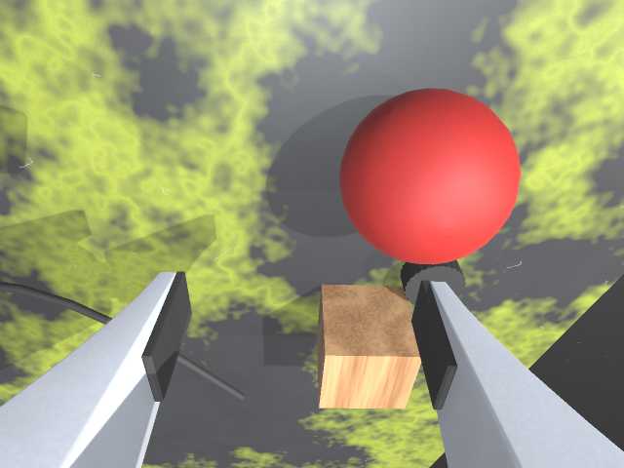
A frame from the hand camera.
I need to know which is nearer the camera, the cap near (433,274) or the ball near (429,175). the ball
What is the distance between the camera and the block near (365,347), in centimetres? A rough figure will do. 21 cm
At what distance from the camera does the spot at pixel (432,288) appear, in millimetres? 97 mm
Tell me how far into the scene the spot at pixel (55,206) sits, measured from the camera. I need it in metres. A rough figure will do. 0.21 m
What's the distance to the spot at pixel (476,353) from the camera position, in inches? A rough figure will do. 3 in
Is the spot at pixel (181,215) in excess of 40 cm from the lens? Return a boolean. false
